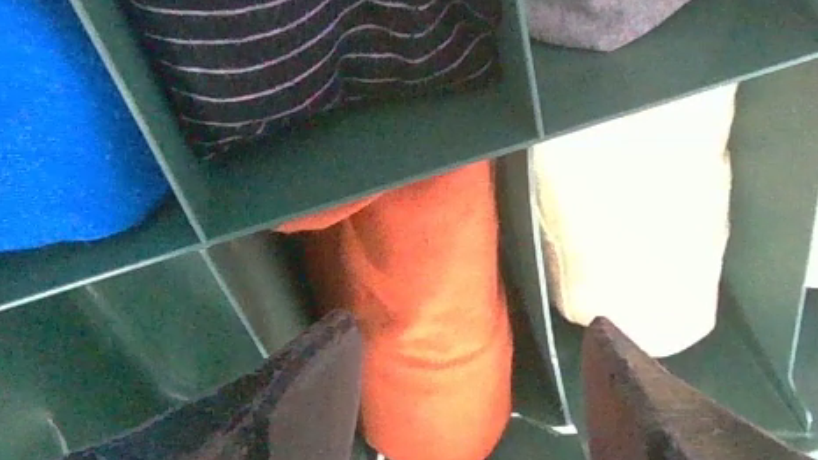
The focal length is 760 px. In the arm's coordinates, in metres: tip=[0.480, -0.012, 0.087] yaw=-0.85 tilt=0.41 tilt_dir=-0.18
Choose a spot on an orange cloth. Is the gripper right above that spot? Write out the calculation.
Orange cloth: pixel (401, 248)
Where the gripper would land: (447, 276)
Error right in the image ~ -0.010 m
Error up in the image ~ 0.010 m
Image right, in the arm's axes = (cos(yaw), sin(yaw)) = (cos(-0.85), sin(-0.85)) = (0.660, -0.751)
Image up, in the arm's axes = (-sin(yaw), cos(yaw)) = (0.751, 0.660)
Move = error right * image right + error up * image up = -0.010 * (0.660, -0.751) + 0.010 * (0.751, 0.660) = (0.001, 0.014) m
New position = tip + move = (0.480, -0.012) + (0.001, 0.014) = (0.481, 0.002) m
Length of the move = sqrt(0.001**2 + 0.014**2) = 0.014 m
Lined up (within 0.02 m)? 0.014 < 0.02, so yes
